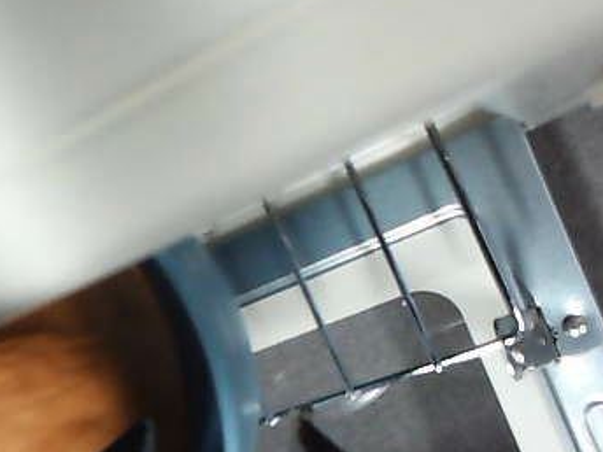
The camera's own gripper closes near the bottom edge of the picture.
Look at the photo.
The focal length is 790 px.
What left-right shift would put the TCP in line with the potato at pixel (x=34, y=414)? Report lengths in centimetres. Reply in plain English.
My estimate is 3.9 cm to the left.
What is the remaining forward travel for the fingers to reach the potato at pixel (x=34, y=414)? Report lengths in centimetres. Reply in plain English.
About 2.4 cm, forward only.
